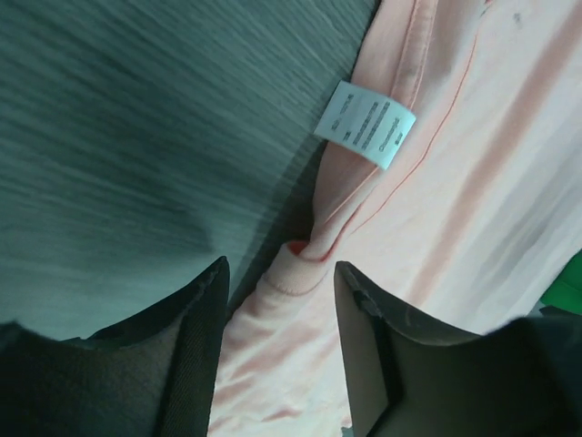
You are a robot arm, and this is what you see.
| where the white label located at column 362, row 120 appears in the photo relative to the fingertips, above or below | above |
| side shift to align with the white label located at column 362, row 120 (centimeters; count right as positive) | 3.2 |
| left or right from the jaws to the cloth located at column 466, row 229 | right |
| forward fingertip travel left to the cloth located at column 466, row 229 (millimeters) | 97 |
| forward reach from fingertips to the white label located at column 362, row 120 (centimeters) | 4.1 |
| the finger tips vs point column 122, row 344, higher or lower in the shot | higher |
